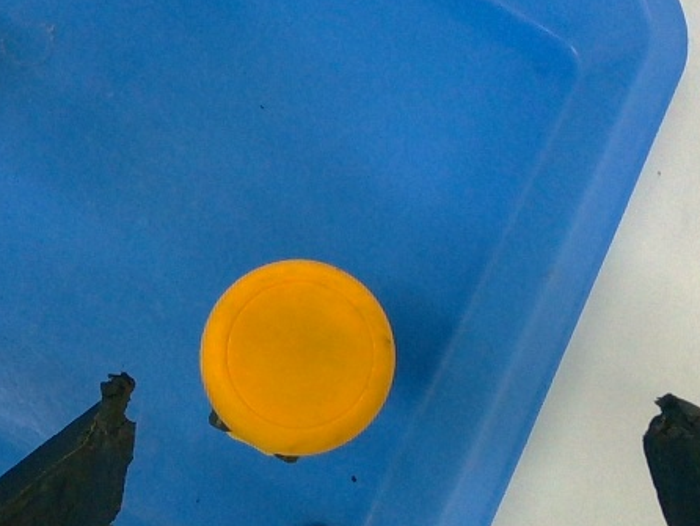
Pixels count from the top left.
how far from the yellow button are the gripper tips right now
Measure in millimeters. My estimate: 25 millimetres.
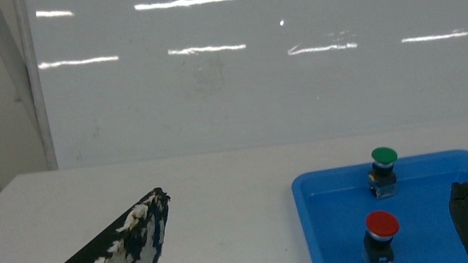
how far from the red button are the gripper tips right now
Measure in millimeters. My estimate: 327 millimetres.
